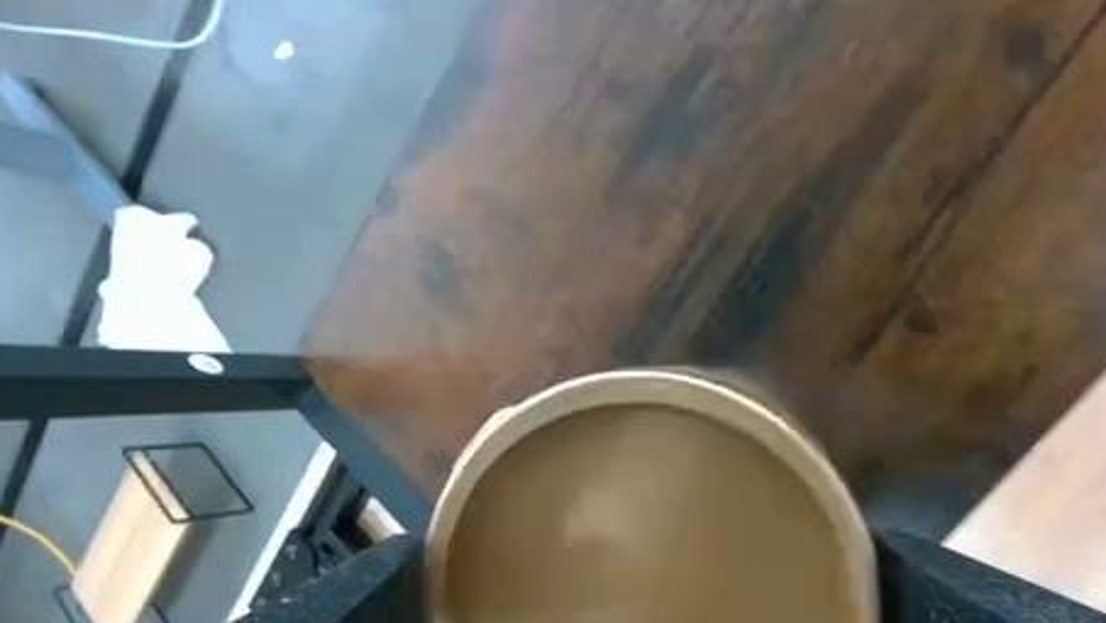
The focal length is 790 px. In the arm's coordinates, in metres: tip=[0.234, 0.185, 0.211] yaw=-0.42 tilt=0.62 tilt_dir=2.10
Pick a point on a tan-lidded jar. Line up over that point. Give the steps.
Tan-lidded jar: at (645, 594)
Spot straight below the gripper: (649, 565)
Error right in the image: about 0.000 m
Error up in the image: about -0.003 m
Image right, in the arm's axes = (cos(yaw), sin(yaw)) = (cos(-0.42), sin(-0.42)) = (0.913, -0.408)
Image up, in the arm's axes = (-sin(yaw), cos(yaw)) = (0.408, 0.913)
Move = error right * image right + error up * image up = 0.000 * (0.913, -0.408) + (-0.003) * (0.408, 0.913) = (-0.001, -0.003) m
New position = tip + move = (0.234, 0.185) + (-0.001, -0.003) = (0.233, 0.182) m
Distance to move = sqrt((-0.001)^2 + (-0.003)^2) = 0.003 m
Lined up before moving (within 0.02 m)? 0.003 < 0.02, so yes
